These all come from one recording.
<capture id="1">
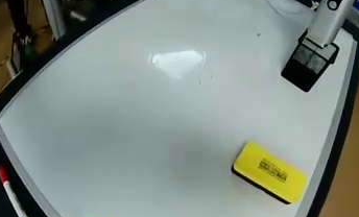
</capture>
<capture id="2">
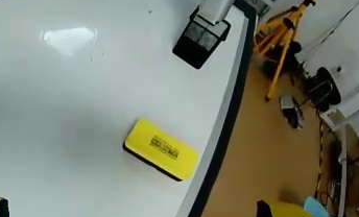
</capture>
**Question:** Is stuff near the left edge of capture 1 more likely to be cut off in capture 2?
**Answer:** yes

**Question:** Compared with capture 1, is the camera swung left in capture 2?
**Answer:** no

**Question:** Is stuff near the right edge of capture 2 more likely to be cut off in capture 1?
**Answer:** yes

